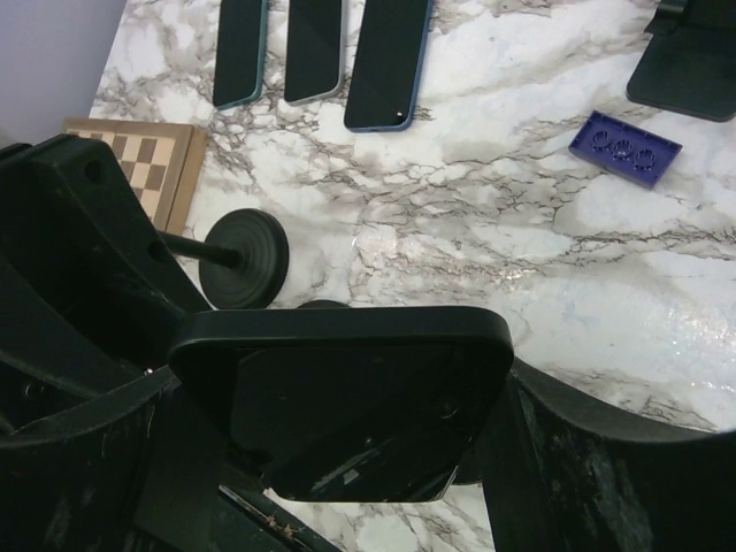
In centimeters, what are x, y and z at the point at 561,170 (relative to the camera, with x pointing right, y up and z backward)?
(14.5, 8.2, -34.1)

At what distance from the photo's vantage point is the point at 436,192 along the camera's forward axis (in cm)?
38.6

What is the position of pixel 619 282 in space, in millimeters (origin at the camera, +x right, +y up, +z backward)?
(173, -3, -312)

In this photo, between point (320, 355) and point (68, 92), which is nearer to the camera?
point (320, 355)

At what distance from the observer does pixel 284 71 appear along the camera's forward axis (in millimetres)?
488

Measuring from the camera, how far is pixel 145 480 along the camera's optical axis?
0.280 ft

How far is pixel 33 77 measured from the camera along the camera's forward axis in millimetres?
629

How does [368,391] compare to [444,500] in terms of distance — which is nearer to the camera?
[368,391]

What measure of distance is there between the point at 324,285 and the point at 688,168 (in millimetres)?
297

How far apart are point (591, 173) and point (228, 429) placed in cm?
31.6

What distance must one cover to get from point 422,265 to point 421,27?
0.219m

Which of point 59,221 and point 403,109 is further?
point 403,109

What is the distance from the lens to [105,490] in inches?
2.89

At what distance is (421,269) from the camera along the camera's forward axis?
38.2cm

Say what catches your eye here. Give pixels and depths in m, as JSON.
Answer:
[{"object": "phone", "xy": [345, 357], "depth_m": 0.088}, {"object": "purple brick", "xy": [625, 148], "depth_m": 0.316}]

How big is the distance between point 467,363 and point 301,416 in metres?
0.041

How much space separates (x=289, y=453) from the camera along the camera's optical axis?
122mm

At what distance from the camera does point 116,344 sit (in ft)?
0.560
